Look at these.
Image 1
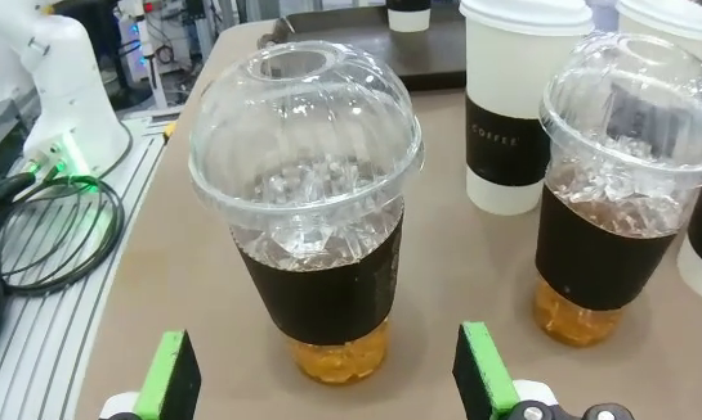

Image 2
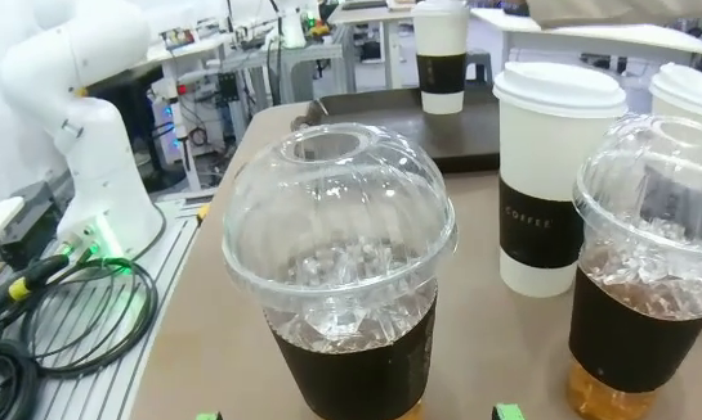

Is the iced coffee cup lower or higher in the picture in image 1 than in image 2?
higher

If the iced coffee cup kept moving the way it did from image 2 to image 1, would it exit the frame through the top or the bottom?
the top

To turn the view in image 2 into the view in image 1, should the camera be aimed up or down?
down

